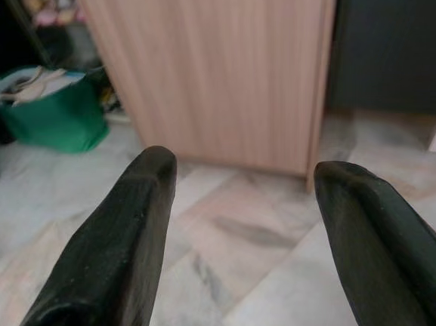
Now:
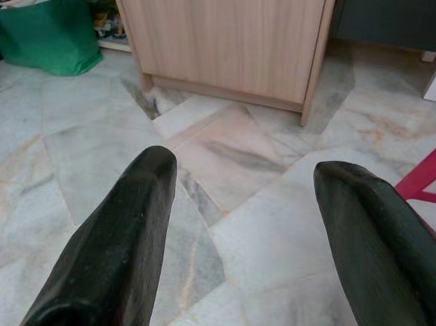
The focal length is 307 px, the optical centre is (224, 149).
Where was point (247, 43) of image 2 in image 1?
[245, 124]
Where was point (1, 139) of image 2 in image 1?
[16, 228]
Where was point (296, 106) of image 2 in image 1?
[300, 174]
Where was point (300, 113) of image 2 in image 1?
[304, 179]
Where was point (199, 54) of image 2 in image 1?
[200, 134]
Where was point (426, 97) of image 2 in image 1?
[431, 149]
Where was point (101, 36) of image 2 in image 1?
[107, 110]
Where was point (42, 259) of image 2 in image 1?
out of view
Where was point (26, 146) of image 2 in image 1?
[40, 235]
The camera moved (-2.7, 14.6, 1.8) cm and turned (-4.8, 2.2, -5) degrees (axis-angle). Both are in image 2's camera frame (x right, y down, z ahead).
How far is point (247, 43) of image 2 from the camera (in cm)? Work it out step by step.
Match in image 1: (245, 124)
Lens distortion: small
Corrected for the turn = (245, 124) rotated by (4.8, -2.2, 5) degrees = (237, 99)
Shift in y = 99 − 43 = 56 px
Pixels from centre = 99 − 149 = -50 px
Depth = (focal length × move down − pixels from centre × move ahead) ÷ shift = (307 × 14.6 − (-50) × 1.8) ÷ 56 = (4482.2 − (-90)) ÷ 56 = 4572.2 ÷ 56 = 81.6 cm
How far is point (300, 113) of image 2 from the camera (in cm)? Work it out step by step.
Match in image 1: (304, 179)
Lens distortion: small
Corrected for the turn = (304, 179) rotated by (4.8, -2.2, 5) degrees = (289, 159)
Shift in y = 159 − 113 = 46 px
Pixels from centre = 159 − 149 = 10 px
Depth = (focal length × move down − pixels from centre × move ahead) ÷ shift = (307 × 14.6 − 10 × 1.8) ÷ 46 = (4482.2 − 18) ÷ 46 = 4464.2 ÷ 46 = 97.0 cm
